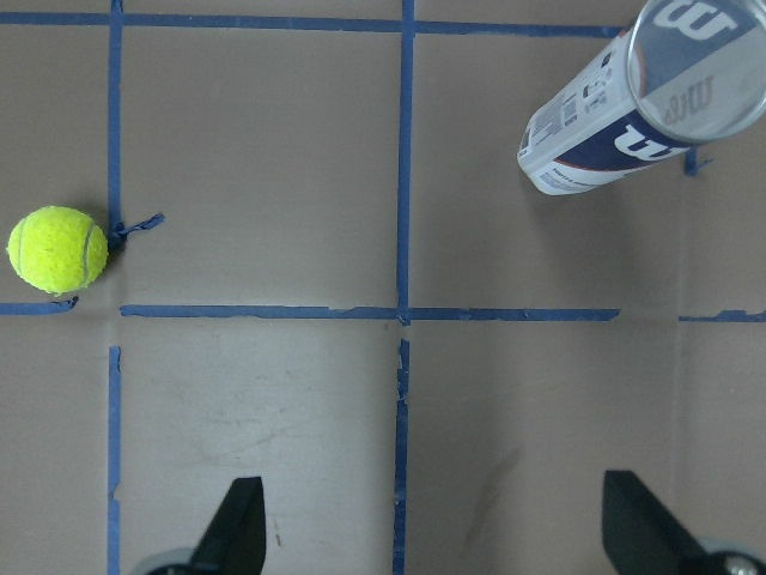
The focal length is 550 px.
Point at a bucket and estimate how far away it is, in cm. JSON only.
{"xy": [621, 120], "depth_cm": 29.5}
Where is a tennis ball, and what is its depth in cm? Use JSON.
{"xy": [56, 250], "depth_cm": 40.1}
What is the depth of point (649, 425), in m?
0.48
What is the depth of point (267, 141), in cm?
45.8
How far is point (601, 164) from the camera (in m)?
0.35
